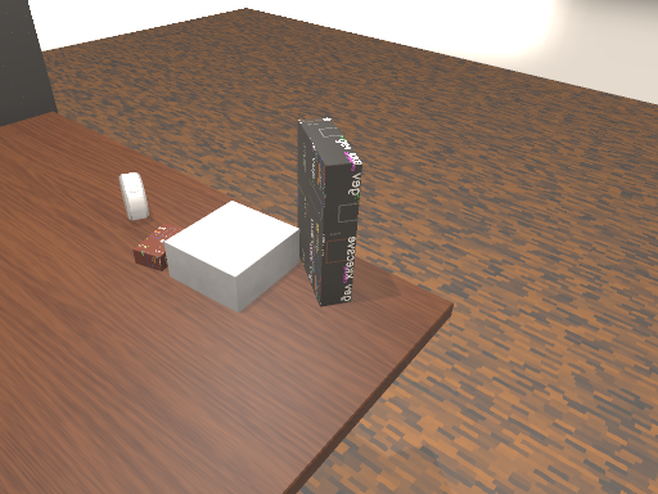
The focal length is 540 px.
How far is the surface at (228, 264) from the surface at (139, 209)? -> About 27.2cm.
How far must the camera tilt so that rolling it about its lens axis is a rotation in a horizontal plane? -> About 54 degrees.
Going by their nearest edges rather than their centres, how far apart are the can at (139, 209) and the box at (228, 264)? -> About 14.1cm.
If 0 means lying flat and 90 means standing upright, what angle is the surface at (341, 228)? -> About 90 degrees.
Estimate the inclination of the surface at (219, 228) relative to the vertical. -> About 90 degrees.
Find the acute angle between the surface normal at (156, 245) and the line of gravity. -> About 0 degrees.
